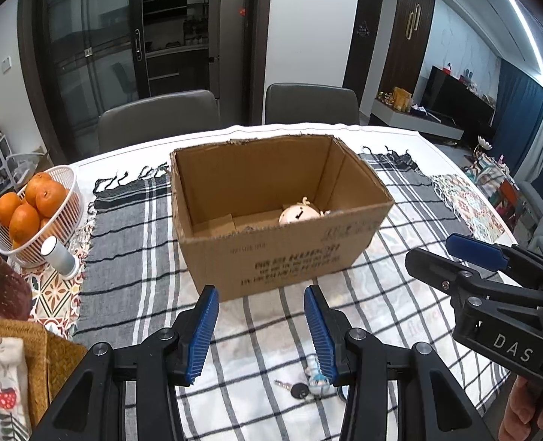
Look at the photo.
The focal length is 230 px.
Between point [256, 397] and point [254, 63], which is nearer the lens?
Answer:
point [256, 397]
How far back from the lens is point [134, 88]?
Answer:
roughly 1095 mm
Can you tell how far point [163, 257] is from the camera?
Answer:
roughly 324 mm
